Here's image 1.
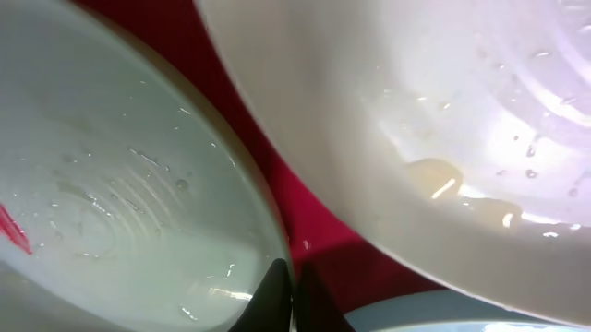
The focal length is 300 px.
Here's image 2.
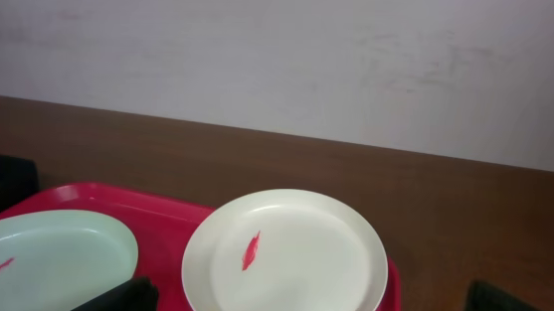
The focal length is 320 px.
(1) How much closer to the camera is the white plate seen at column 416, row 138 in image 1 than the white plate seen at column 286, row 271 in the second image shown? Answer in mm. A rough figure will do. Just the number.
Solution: 240
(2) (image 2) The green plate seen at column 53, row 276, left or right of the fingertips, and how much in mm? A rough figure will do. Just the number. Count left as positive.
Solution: +232
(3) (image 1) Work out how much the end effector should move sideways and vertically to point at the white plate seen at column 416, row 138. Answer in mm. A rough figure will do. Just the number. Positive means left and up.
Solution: (-30, +47)
